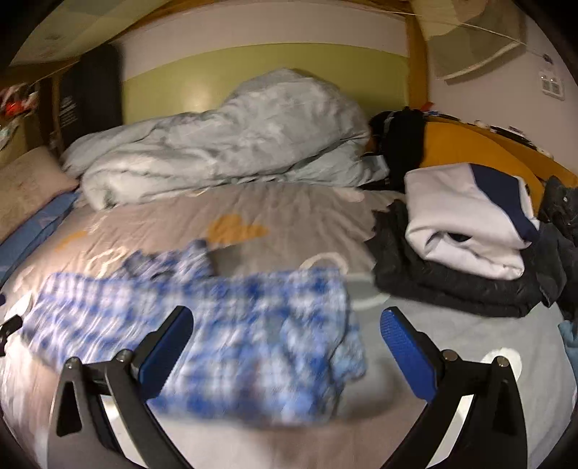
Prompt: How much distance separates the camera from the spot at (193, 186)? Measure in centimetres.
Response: 62.9 cm

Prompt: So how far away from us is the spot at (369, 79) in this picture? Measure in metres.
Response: 0.780 m

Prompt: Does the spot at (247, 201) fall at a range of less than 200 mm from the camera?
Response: no

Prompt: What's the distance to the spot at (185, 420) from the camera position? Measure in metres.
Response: 0.141 m

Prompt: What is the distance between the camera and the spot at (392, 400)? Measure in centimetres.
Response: 15.5 cm

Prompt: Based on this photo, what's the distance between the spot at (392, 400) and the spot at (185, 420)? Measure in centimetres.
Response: 19.7 cm

